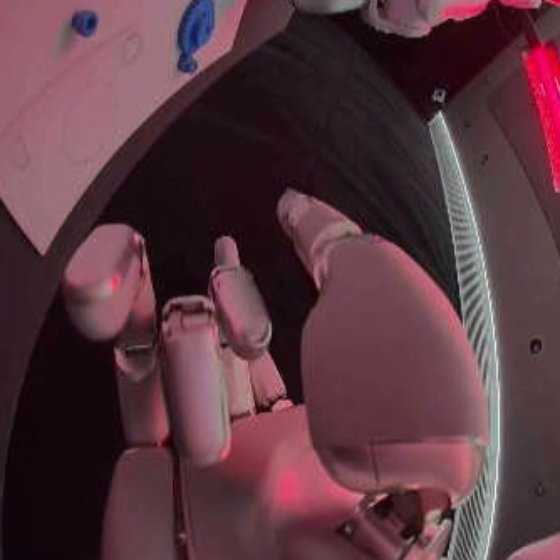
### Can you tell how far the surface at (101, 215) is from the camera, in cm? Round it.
Maybe 23 centimetres.

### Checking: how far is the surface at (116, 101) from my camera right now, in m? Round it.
Around 0.15 metres.

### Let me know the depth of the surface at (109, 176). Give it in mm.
I'd estimate 217 millimetres.

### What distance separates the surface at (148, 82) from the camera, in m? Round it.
Approximately 0.19 metres.

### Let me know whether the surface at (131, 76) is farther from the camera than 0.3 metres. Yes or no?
No.

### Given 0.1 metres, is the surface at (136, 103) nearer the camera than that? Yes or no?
No.

